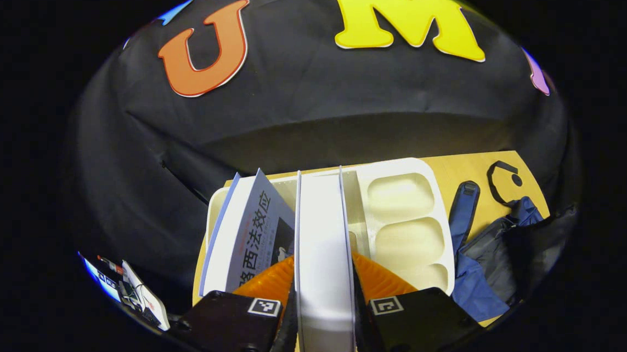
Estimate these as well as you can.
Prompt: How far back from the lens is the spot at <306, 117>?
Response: Estimated at 0.380 metres.

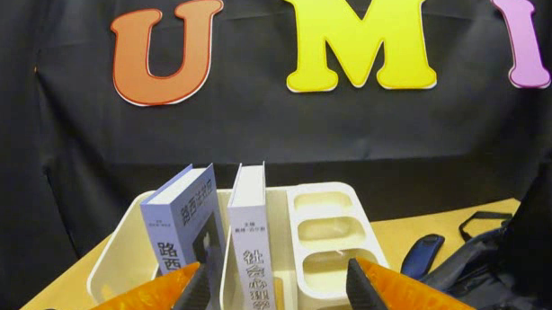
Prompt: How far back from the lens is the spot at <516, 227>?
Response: Estimated at 0.310 metres.

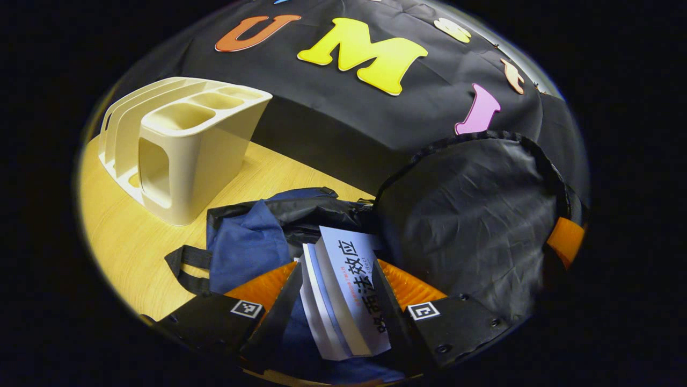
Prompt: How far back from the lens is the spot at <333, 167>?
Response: Estimated at 0.519 metres.

